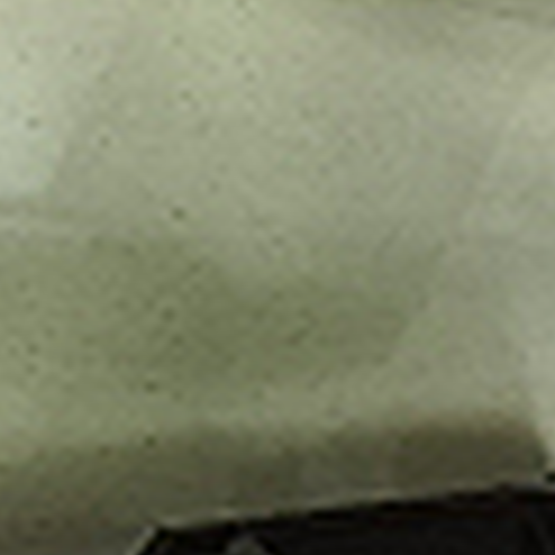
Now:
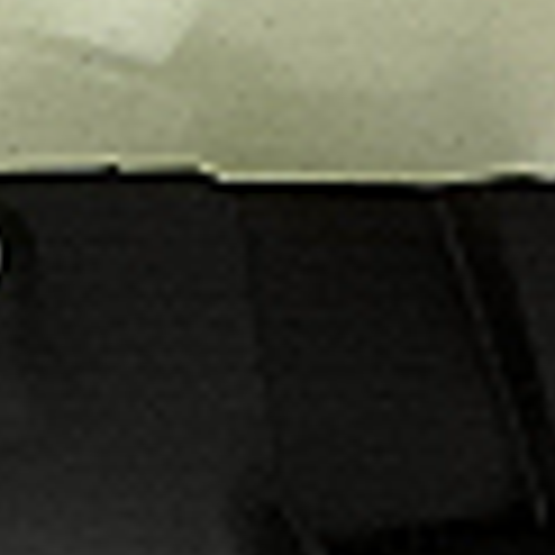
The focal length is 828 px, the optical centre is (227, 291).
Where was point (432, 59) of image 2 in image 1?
[373, 213]
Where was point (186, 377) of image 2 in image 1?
out of view
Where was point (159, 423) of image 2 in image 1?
out of view
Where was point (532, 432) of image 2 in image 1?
out of view
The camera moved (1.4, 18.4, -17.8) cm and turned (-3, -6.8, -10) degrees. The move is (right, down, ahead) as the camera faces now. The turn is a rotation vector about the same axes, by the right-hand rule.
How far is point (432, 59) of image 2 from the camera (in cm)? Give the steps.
In image 1: (373, 213)
Lens distortion: small
With the camera's turn undone = (373, 213) rotated by (3, 6.8, 10) degrees = (493, 203)
Shift in y = 203 - 59 = 144 px
Pixels from centre = 203 - 291 = -88 px
Depth = (focal length * move down - pixels from centre * move ahead) / shift = (828 * 18.4 - (-88) * (-17.8)) / 144 = (15235.2 - 1566.4) / 144 = 13668.8 / 144 = 94.9 cm
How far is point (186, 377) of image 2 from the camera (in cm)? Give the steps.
In image 1: out of view, so can't triangulate
Depth by eye ~ 45.6 cm
